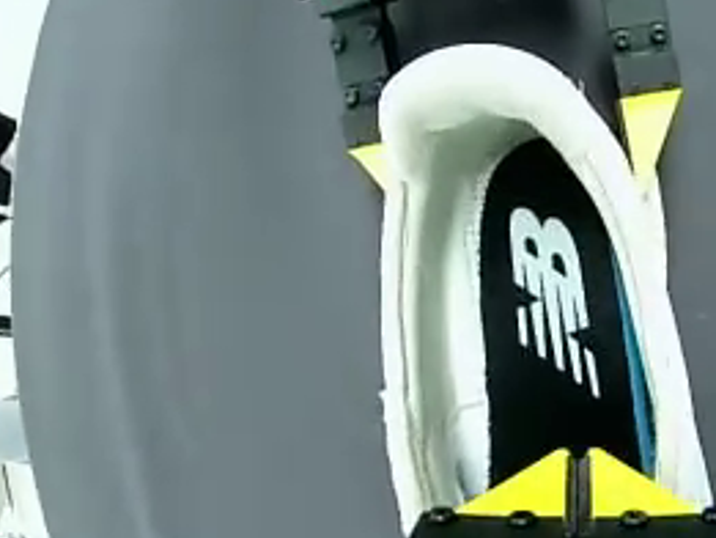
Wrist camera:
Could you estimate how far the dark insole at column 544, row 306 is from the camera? 17.5 centimetres
